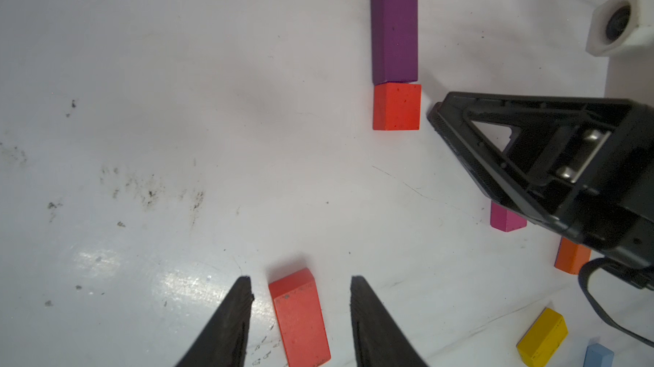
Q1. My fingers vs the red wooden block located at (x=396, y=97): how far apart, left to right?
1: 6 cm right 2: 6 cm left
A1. 1

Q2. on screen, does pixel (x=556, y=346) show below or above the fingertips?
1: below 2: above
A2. 1

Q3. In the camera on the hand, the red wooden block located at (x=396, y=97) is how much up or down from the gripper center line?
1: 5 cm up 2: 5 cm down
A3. 1

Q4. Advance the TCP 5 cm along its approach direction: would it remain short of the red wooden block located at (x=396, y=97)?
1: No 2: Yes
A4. 2

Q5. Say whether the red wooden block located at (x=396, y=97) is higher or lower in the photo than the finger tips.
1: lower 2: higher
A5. 2

